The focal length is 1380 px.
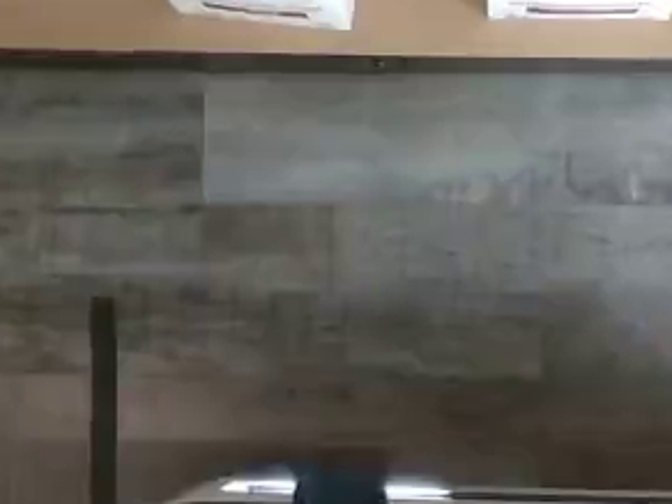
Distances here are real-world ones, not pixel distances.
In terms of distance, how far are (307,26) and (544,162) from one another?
0.650 feet

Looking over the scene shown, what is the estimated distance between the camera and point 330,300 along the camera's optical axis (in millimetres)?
1007

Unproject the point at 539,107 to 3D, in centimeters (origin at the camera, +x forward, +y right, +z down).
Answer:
(99.6, 14.7, -10.5)

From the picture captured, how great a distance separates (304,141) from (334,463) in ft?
0.77

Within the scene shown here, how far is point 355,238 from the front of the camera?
39.66 inches

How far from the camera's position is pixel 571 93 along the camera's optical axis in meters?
0.99

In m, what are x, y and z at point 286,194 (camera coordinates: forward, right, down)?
(1.015, -0.036, -0.042)

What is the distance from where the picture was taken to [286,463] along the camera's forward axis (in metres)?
1.01

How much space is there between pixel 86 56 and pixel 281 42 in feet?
0.56

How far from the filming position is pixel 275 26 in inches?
37.32

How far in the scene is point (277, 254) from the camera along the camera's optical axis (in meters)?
1.01

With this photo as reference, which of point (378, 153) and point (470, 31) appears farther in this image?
point (378, 153)

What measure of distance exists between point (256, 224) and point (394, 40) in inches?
6.93

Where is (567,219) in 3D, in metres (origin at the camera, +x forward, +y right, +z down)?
(0.990, 0.165, -0.023)

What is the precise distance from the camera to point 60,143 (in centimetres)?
103.7

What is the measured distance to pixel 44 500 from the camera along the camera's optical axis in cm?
102.7

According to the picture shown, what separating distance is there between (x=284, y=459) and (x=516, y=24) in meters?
0.35

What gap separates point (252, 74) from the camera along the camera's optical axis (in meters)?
1.02

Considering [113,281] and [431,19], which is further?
[113,281]

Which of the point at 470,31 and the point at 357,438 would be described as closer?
the point at 470,31

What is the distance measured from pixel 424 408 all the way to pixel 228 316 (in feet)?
0.52
